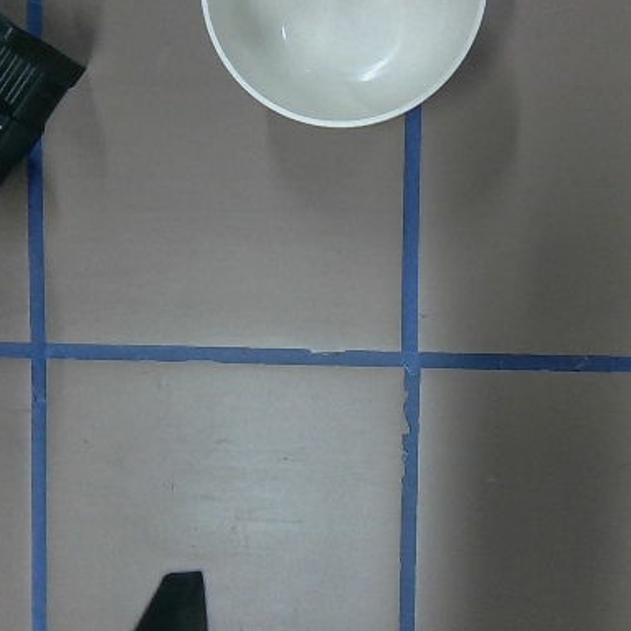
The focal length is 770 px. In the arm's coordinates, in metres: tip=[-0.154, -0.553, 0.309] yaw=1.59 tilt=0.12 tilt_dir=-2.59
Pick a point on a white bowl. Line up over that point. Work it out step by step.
White bowl: at (344, 14)
Going straight down, the gripper lands at: (433, 399)
Offset right in the image ≈ -0.048 m
Offset up in the image ≈ 0.232 m
Image right, in the arm's axes = (cos(yaw), sin(yaw)) = (cos(1.59), sin(1.59)) = (-0.019, 1.000)
Image up, in the arm's axes = (-sin(yaw), cos(yaw)) = (-1.000, -0.019)
Move = offset right * image right + offset up * image up = -0.048 * (-0.019, 1.000) + 0.232 * (-1.000, -0.019) = (-0.231, -0.052) m
Goal = tip + move = (-0.154, -0.553) + (-0.231, -0.052) = (-0.385, -0.605) m
Length of the move = sqrt((-0.231)^2 + (-0.052)^2) = 0.237 m
Lined up already (within 0.02 m)? 0.237 >= 0.02, so no
